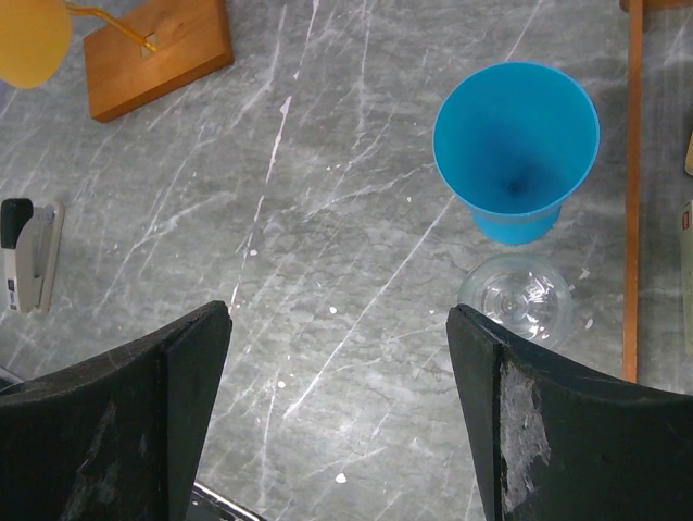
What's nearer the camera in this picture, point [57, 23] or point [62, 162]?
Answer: Point [57, 23].
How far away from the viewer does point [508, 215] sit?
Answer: ~8.6 in.
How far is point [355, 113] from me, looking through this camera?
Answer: ~17.2 in.
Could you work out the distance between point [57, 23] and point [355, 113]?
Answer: ~10.3 in.
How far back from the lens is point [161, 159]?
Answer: ~20.8 in.
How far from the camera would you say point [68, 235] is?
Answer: ~22.6 in.
